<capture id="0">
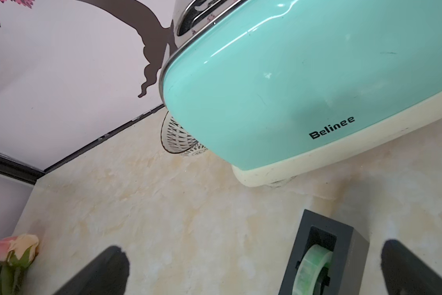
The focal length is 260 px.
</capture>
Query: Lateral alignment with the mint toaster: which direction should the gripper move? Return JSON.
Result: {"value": "right"}
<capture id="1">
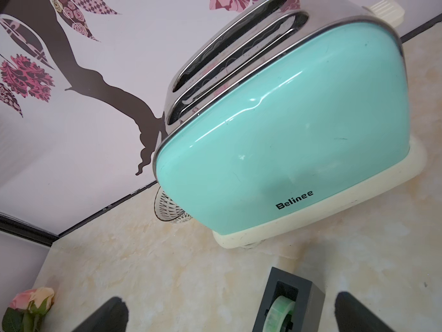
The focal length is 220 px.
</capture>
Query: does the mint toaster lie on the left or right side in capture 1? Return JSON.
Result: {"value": "right"}
